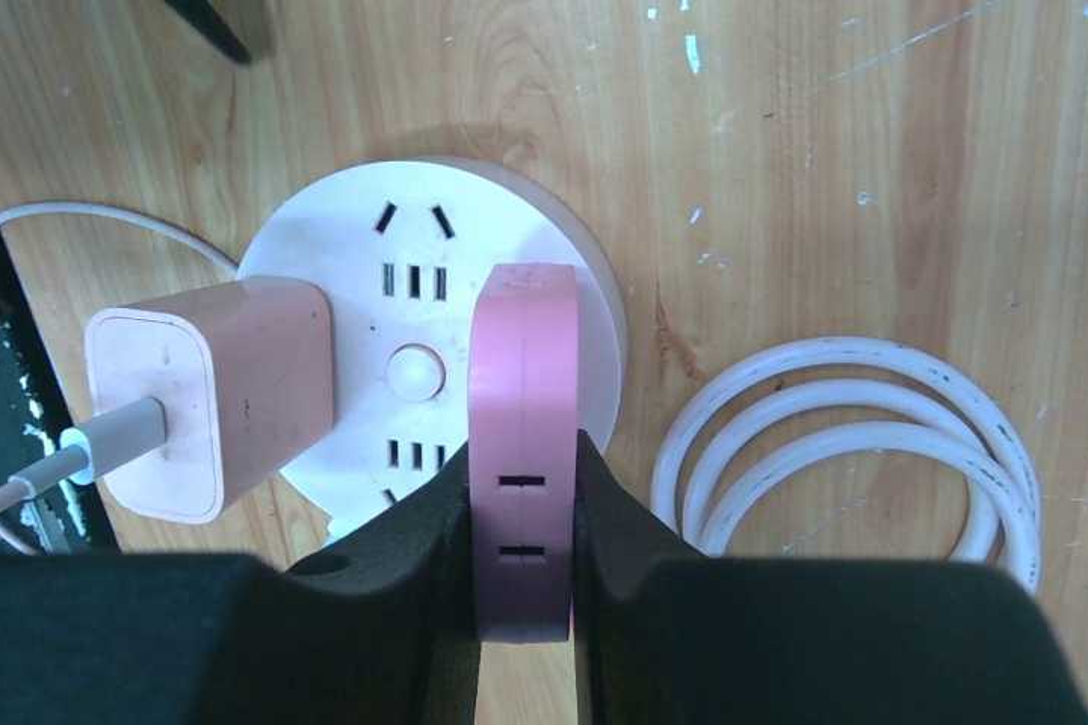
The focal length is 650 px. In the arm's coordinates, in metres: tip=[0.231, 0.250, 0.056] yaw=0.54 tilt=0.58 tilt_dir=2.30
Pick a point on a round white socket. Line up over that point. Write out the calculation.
Round white socket: at (396, 233)
Spot straight below the gripper: (555, 385)
Offset right in the image ≈ -0.031 m
Offset up in the image ≈ 0.047 m
Image right, in the arm's axes = (cos(yaw), sin(yaw)) = (cos(0.54), sin(0.54)) = (0.858, 0.514)
Image up, in the arm's axes = (-sin(yaw), cos(yaw)) = (-0.514, 0.858)
Move = offset right × image right + offset up × image up = -0.031 × (0.858, 0.514) + 0.047 × (-0.514, 0.858) = (-0.051, 0.024) m
Goal = tip + move = (0.231, 0.250) + (-0.051, 0.024) = (0.180, 0.274) m
Distance to move = √((-0.051)² + 0.024²) = 0.056 m
Lined up to begin with (within 0.02 m)? 0.056 ≥ 0.02, so no
